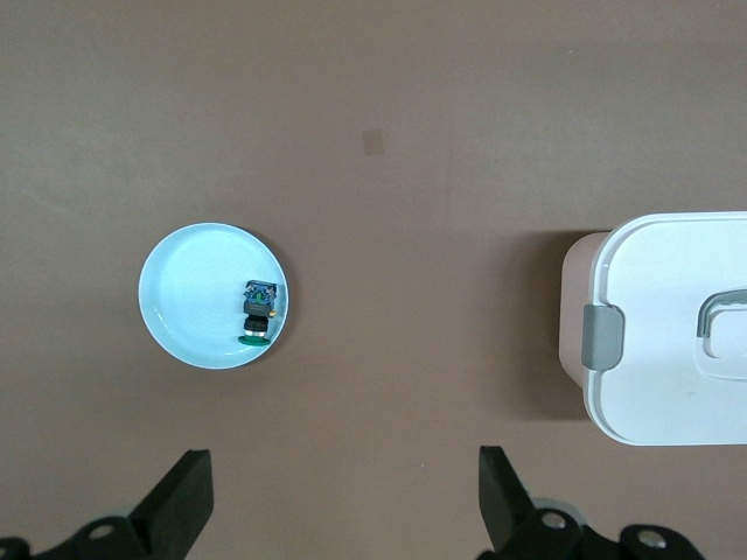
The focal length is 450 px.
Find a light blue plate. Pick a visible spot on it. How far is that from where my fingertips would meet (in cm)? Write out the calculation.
Where the fingertips would meet: at (348, 456), depth ≈ 16.4 cm
Light blue plate: at (195, 274), depth ≈ 57.3 cm
Ahead = object depth − fingertip depth = 57.3 − 16.4 = 40.9 cm
Right of the fingertips ≈ -22.0 cm
Down from the fingertips ≈ -7.6 cm
Straight-line distance = √(ahead² + right² + down²) = √(40.9² + (-22.0)² + (-7.6)²) = 47.1 cm
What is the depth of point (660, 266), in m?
0.427
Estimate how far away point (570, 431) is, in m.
0.617
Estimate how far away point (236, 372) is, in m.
0.594
